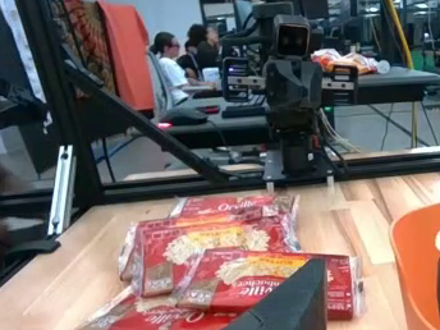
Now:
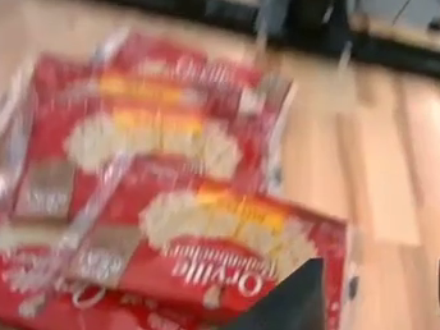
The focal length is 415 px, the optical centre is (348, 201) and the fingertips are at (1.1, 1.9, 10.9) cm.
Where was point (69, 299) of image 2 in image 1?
[185, 320]
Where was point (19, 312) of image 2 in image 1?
out of view
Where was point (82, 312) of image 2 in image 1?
[193, 324]
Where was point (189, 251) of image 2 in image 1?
[248, 282]
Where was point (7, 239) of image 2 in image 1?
[142, 307]
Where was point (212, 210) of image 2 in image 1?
[258, 263]
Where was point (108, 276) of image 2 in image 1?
[204, 300]
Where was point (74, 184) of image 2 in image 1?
[173, 271]
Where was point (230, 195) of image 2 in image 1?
[267, 255]
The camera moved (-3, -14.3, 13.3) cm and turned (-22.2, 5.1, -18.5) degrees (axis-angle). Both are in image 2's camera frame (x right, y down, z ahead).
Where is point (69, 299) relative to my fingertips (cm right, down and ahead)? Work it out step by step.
In image 1: (185, 320)
Lens distortion: small
With the camera's turn undone = (185, 320) rotated by (22.2, -5.1, 18.5) degrees = (138, 94)
Parallax in y = 94 − 299 = -205 px
Pixels from centre = 94 − 201 = -107 px
Depth = (focal length × move down − pixels from centre × move ahead) / parallax = (415 × (-14.3) − (-107) × 13.3) / (-205) = (-5934.5 − (-1423.1)) / (-205) = -4511.4 / (-205) = 22.0 cm
Right of the camera ≈ -15.0 cm
Down from the camera ≈ 5.3 cm
Offset = (right, down, depth) − fingertips = (-15.0, 5.3, 22.0) − (1.1, 1.9, 10.9) = (-16.1, 3.4, 11.1) cm
Between the fingers? no
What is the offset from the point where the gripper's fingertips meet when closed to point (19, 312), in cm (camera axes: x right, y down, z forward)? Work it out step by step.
In image 1: out of view, so can't triangulate
Depth ≈ 20.9 cm
Right of the camera ≈ -16.8 cm
Down from the camera ≈ 5.7 cm
Offset = (right, down, depth) − fingertips = (-16.8, 5.7, 20.9) − (1.1, 1.9, 10.9) = (-17.9, 3.8, 10.0) cm
Between the fingers? no
